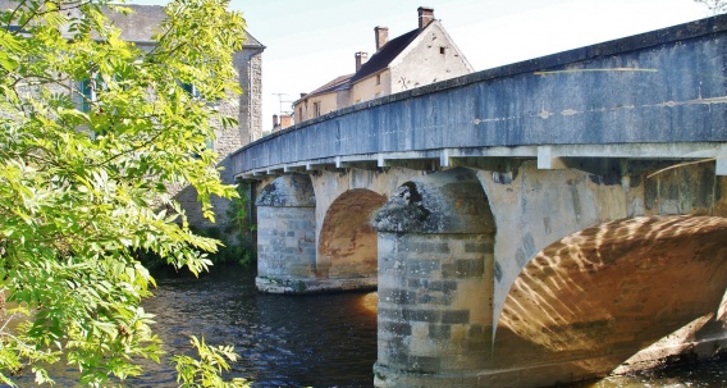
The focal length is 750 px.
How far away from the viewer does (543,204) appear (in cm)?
826

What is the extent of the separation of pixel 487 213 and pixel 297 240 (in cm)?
1040

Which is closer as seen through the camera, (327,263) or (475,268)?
(475,268)

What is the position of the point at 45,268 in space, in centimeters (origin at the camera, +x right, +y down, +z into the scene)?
(-137, 32, 322)

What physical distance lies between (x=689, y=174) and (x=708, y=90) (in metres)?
1.04

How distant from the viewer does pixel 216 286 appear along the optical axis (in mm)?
20906

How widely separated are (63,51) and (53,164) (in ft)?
4.19

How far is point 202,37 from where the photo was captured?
4.68 meters

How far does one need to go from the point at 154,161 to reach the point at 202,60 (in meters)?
1.09

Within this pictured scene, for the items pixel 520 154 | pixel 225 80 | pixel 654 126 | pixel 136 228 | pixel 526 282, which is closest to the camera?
pixel 136 228

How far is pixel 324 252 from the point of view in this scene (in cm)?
1938

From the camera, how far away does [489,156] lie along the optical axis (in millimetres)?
8439

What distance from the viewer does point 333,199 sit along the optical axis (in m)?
17.0

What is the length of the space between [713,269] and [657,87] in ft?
18.4

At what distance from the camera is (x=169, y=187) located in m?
26.0

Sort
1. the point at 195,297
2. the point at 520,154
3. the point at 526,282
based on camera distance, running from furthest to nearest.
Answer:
the point at 195,297 → the point at 526,282 → the point at 520,154

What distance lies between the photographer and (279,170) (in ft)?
66.3

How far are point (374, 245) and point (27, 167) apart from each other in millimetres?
16742

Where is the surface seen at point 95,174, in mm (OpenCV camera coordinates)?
(-1191, -85, 3311)

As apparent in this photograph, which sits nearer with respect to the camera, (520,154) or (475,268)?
(520,154)

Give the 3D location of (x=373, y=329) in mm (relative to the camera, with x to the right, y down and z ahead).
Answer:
(193, 2728, 15005)

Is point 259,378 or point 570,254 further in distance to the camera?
point 259,378

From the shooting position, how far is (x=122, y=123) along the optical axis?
155 inches
